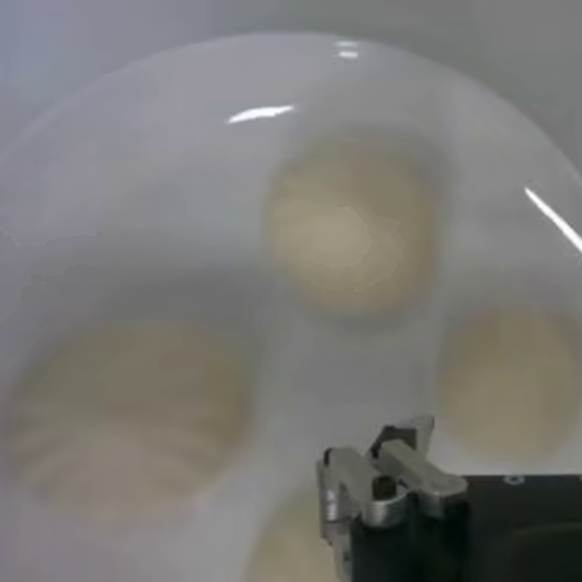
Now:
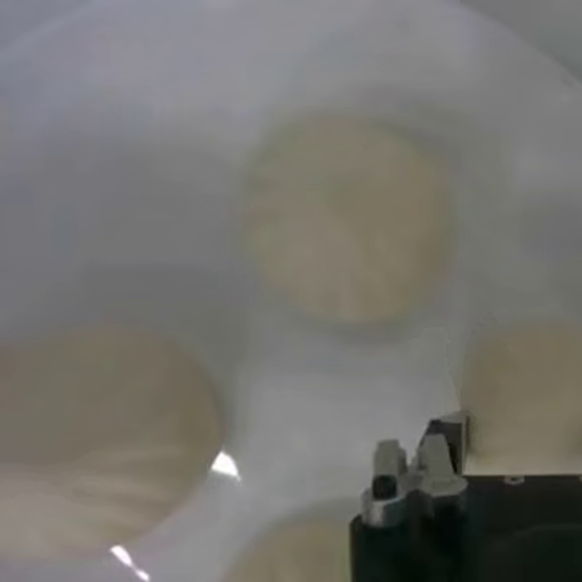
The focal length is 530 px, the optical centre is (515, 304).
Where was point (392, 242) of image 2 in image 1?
[386, 243]
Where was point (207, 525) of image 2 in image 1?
[239, 494]
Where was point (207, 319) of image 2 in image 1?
[236, 311]
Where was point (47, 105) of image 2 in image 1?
[109, 136]
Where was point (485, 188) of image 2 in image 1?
[457, 198]
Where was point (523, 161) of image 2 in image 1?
[486, 176]
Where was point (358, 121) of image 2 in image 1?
[354, 147]
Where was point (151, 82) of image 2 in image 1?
[191, 118]
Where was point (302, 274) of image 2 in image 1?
[314, 272]
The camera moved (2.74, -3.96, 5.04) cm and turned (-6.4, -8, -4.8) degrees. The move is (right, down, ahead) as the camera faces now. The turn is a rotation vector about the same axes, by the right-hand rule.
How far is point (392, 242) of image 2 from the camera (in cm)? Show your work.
Match in image 1: (386, 243)
Lens distortion: small
With the camera's turn undone = (386, 243) rotated by (6.4, 8, 4.8) degrees = (468, 177)
Disparity in x = 468 - 392 = 76 px
Pixels from centre = 468 - 515 = -47 px
Depth = (focal length × move right - pixels from centre × move ahead) / disparity = (530 × 2.74 - (-47) × 5.04) / 76 = (1452.2 - (-236.88)) / 76 = 1689.08 / 76 = 22.2 cm
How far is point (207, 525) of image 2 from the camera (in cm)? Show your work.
Match in image 1: (239, 494)
Lens distortion: small
With the camera's turn undone = (239, 494) rotated by (6.4, 8, 4.8) degrees = (323, 402)
Disparity in y = 402 - 525 = -123 px
Pixels from centre = 402 - 304 = 98 px
Depth = (focal length × move down - pixels from centre × move ahead) / disparity = (530 × (-3.96) - 98 × 5.04) / (-123) = (-2098.8 - 493.92) / (-123) = -2592.72 / (-123) = 21.1 cm
